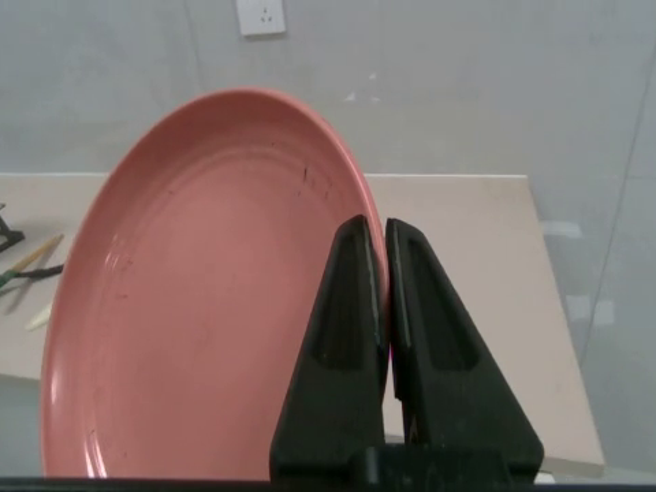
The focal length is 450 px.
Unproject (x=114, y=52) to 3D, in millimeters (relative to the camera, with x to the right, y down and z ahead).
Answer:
(-431, -390, 904)

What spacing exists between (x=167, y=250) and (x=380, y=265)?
114 mm

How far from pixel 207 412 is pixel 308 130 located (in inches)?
4.11

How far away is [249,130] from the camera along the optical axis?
0.543 ft

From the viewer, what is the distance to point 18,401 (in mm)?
510

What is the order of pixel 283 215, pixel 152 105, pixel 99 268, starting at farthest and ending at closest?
pixel 152 105, pixel 99 268, pixel 283 215

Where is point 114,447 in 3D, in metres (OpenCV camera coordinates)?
(-0.084, 0.079, 0.176)

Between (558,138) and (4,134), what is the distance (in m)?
1.241

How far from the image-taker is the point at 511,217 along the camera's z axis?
2.364 feet

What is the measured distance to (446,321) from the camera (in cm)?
9.0

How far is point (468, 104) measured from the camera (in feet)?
2.542

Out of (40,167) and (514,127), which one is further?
(40,167)

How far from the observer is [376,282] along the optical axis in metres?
0.101

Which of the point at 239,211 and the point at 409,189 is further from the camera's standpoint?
the point at 409,189

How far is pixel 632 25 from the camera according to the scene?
0.653m

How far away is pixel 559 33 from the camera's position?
2.242 feet

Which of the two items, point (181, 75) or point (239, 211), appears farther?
point (181, 75)

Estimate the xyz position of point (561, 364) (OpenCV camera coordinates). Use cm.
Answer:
(24.9, 12.7, 46.3)

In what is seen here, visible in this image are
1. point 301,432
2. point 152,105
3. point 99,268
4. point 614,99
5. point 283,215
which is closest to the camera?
point 301,432

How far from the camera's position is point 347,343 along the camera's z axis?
84 mm

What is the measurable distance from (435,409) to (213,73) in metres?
0.909

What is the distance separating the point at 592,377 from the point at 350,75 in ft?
2.827

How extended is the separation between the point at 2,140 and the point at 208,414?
1.257m
